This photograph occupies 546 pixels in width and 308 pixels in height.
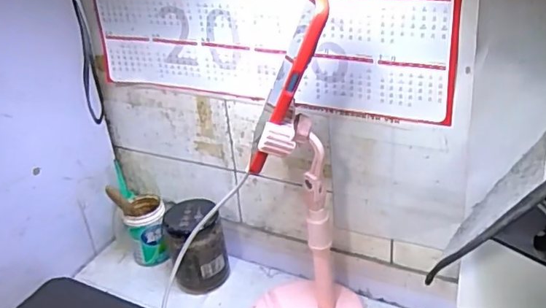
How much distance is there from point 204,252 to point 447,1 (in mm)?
387

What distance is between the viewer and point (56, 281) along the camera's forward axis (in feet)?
2.237

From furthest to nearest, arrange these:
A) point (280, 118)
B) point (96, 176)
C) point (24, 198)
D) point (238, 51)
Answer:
point (96, 176)
point (24, 198)
point (238, 51)
point (280, 118)

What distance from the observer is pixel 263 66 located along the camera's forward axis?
56.3cm

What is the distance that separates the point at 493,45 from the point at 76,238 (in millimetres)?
566

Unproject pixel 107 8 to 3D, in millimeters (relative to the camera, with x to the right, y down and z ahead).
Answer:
(-197, -174, 629)

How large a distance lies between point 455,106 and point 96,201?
49.3 cm

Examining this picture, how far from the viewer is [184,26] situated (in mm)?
591

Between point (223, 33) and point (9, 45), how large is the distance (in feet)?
0.766

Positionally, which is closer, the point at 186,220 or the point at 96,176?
the point at 186,220

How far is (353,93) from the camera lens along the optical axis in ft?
1.716

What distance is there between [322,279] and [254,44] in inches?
10.26

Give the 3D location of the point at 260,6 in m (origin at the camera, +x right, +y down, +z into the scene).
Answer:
(-0.012, -0.150, 0.529)

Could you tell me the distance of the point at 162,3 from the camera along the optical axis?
58.8 centimetres

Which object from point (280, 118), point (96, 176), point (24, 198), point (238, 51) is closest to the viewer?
point (280, 118)

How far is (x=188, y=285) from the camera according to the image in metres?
0.667

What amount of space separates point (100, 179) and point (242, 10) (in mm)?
330

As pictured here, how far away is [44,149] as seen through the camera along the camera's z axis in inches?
25.37

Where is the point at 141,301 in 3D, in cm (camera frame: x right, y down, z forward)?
(-16.0, 18.0, 65.8)

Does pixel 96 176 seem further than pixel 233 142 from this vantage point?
Yes

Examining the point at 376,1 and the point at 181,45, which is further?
the point at 181,45

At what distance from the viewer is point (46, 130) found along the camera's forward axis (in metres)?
0.643

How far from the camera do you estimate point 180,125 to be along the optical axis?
676mm
